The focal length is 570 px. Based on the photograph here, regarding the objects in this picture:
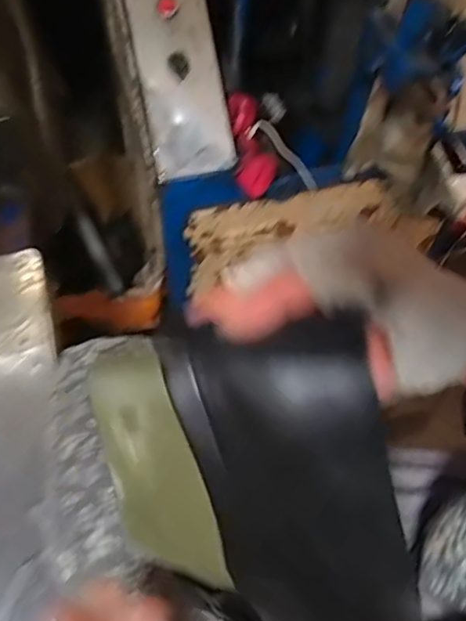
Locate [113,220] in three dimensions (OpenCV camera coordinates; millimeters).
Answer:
(-268, -206, 1295)

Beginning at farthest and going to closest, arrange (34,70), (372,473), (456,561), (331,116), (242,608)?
(331,116) → (34,70) → (456,561) → (242,608) → (372,473)

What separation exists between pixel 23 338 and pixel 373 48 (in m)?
0.552

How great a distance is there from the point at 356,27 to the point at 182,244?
467 millimetres

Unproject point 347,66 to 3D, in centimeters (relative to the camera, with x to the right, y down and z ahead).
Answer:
(18.9, -40.4, 90.7)

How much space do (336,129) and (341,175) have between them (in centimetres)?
9.4

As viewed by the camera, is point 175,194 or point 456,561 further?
point 175,194

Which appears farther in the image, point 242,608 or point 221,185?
point 221,185

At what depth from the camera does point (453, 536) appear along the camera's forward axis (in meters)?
0.344

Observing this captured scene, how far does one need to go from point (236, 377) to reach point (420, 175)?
94.2 cm

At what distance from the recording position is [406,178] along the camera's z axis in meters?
1.050

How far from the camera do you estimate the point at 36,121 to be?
68.0 cm

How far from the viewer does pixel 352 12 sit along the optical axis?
2.684 ft

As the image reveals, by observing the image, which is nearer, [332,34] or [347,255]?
[347,255]

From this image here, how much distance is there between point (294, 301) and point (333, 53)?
80.7 centimetres

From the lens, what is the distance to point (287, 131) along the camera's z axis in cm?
107.5

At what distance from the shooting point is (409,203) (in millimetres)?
1117

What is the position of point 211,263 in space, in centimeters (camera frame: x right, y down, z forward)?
(-4.0, -9.4, 111.1)

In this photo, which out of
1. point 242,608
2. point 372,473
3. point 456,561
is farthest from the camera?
point 456,561

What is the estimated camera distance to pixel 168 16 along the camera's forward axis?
87.1 centimetres

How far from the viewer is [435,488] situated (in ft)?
1.459

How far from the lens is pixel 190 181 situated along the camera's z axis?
0.908 metres

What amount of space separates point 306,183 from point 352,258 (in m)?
0.776
